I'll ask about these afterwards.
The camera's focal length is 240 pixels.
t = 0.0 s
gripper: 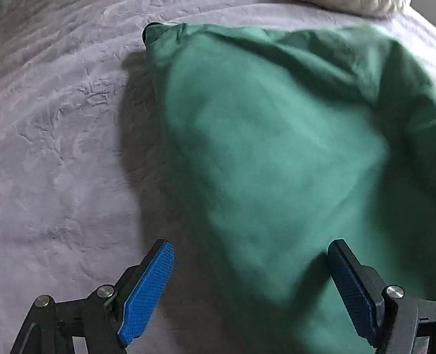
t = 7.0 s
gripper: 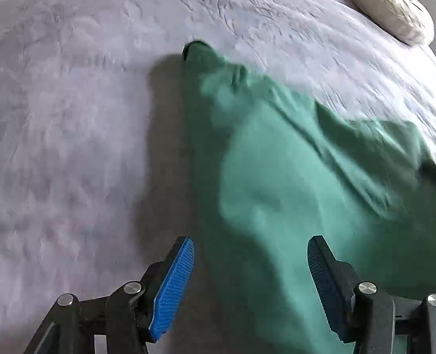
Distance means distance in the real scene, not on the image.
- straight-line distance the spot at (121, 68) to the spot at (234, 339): 30.1 cm
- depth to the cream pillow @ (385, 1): 39.7 cm
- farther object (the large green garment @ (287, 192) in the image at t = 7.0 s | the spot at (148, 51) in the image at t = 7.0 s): The spot at (148, 51) in the image at t = 7.0 s
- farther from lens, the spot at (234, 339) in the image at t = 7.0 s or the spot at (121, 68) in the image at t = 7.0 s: The spot at (121, 68) in the image at t = 7.0 s
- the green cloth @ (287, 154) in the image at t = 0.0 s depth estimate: 15.7 cm
